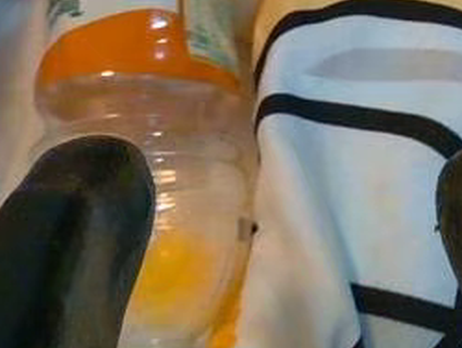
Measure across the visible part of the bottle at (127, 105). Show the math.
Physical size ≈ 5.2 cm
Endpoints: (40, 112), (243, 98)
Size in the image = sqrt((243 - 40)^2 + (112 - 98)^2) = 203 px
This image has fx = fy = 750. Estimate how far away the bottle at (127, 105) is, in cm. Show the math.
Depth = focal length * physical size / size in the image = 750 * 5.2 / 203 = 19.2 cm
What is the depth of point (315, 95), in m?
0.19
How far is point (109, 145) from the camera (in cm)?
10.5
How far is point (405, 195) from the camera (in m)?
0.18
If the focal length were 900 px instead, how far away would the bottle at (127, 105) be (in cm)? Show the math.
Depth = focal length * physical size / size in the image = 900 * 5.2 / 203 = 23.1 cm
